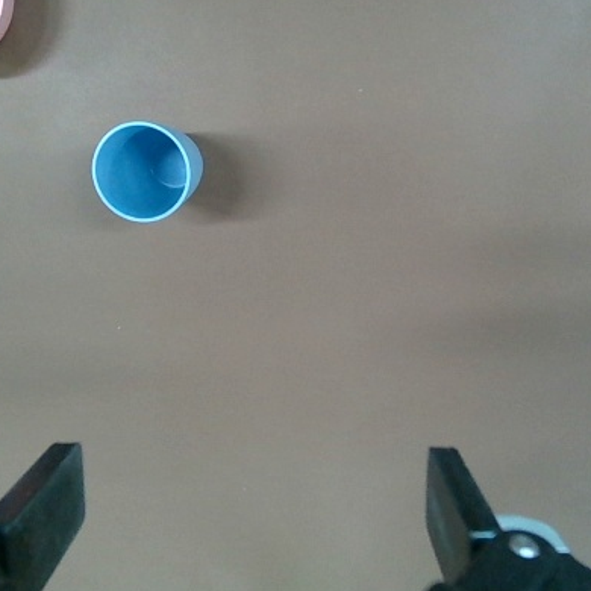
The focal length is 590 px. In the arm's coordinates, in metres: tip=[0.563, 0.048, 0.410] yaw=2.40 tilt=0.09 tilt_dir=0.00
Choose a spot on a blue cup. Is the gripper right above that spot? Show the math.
Blue cup: at (149, 165)
Where the gripper would land: (311, 235)
Gap right in the picture ≈ -0.153 m
Gap up in the picture ≈ 0.069 m
Picture right, in the arm's axes = (cos(yaw), sin(yaw)) = (cos(2.40), sin(2.40)) = (-0.737, 0.675)
Picture up, in the arm's axes = (-sin(yaw), cos(yaw)) = (-0.675, -0.737)
Move = gap right × picture right + gap up × picture up = -0.153 × (-0.737, 0.675) + 0.069 × (-0.675, -0.737) = (0.066, -0.154) m
New position = tip + move = (0.563, 0.048) + (0.066, -0.154) = (0.629, -0.106) m
Distance to move = √(0.066² + (-0.154)²) = 0.168 m
Lined up (within 0.02 m)? 0.168 ≥ 0.02, so no
